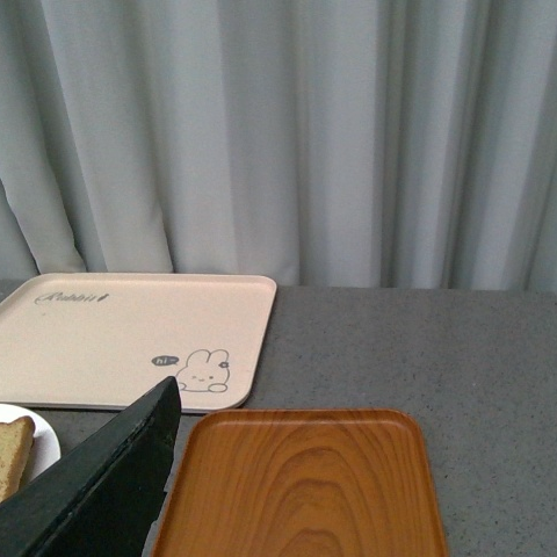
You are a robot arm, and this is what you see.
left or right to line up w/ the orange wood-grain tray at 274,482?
Left

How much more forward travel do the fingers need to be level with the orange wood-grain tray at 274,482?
18.2 centimetres

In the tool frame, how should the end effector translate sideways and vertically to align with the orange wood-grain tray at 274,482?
5.0 centimetres left, then 27.7 centimetres down

